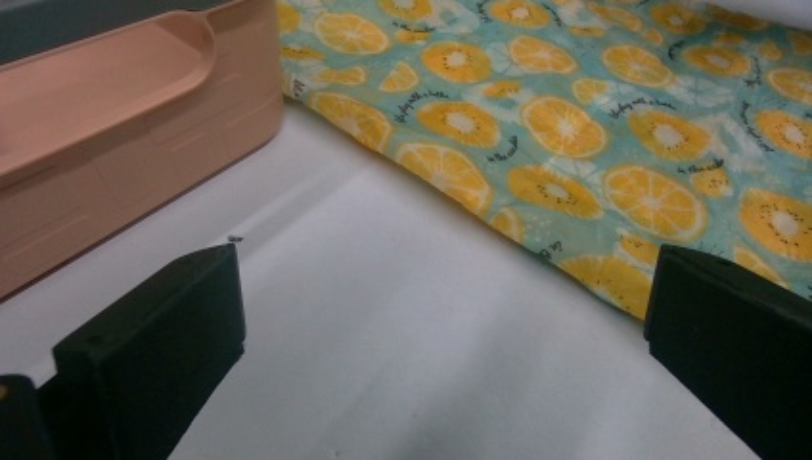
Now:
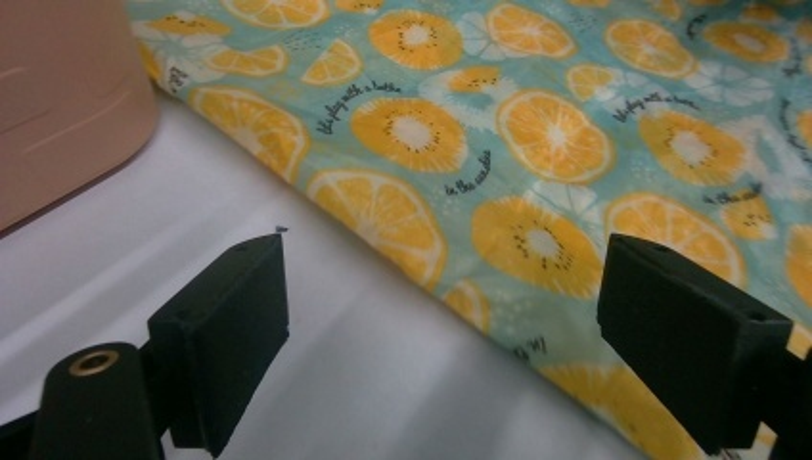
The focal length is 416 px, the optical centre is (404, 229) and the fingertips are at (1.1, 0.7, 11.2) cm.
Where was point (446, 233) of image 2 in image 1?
[491, 181]
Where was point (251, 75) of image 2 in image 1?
[346, 85]
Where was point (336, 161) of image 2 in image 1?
[413, 137]
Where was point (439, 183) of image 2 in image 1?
[483, 153]
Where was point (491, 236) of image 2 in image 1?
[521, 185]
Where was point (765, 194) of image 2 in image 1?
[725, 167]
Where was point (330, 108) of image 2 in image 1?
[401, 107]
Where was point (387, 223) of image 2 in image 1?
[452, 173]
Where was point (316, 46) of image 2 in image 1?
[386, 66]
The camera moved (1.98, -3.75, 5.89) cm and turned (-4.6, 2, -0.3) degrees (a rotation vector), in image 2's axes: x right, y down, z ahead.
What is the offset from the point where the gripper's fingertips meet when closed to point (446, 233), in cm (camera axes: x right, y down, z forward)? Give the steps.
In image 1: (491, 181)
Lens distortion: small
Corrected for the turn = (491, 181) rotated by (4.6, -2, 0.3) degrees = (477, 148)
Parallax in y = 148 - 233 = -85 px
Pixels from centre = 148 - 229 = -81 px
Depth = (focal length * move down - pixels from centre * move ahead) / parallax = (416 * (-3.75) - (-81) * 5.89) / (-85) = (-1560 - (-477.09)) / (-85) = -1082.91 / (-85) = 12.7 cm
Right of the camera = (x - centre x) * depth / focal length = (446 - 404) * 12.7 / 416 = 1.3 cm
Down from the camera = (y - centre y) * depth / focal length = (233 - 229) * 12.7 / 416 = 0.1 cm
Offset = (right, down, depth) - fingertips = (1.3, 0.1, 12.7) - (1.1, 0.7, 11.2) = (0.2, -0.6, 1.5) cm
Is that point where the fingertips would close? no
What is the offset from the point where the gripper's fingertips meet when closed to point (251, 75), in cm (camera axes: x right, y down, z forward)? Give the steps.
In image 1: (346, 85)
Lens distortion: small
Corrected for the turn = (346, 85) rotated by (4.6, -2, 0.3) degrees = (330, 45)
Parallax in x = 330 - 251 = 79 px
Pixels from centre = 330 - 404 = -74 px
Depth = (focal length * move right - pixels from centre * move ahead) / parallax = (416 * 1.98 - (-74) * 5.89) / 79 = (823.68 - (-435.86)) / 79 = 1259.54 / 79 = 15.9 cm
Right of the camera = (x - centre x) * depth / focal length = (251 - 404) * 15.9 / 416 = -5.8 cm
Down from the camera = (y - centre y) * depth / focal length = (75 - 229) * 15.9 / 416 = -5.9 cm
Offset = (right, down, depth) - fingertips = (-5.8, -5.9, 15.9) - (1.1, 0.7, 11.2) = (-6.9, -6.6, 4.7) cm
Is that point where the fingertips would close? no
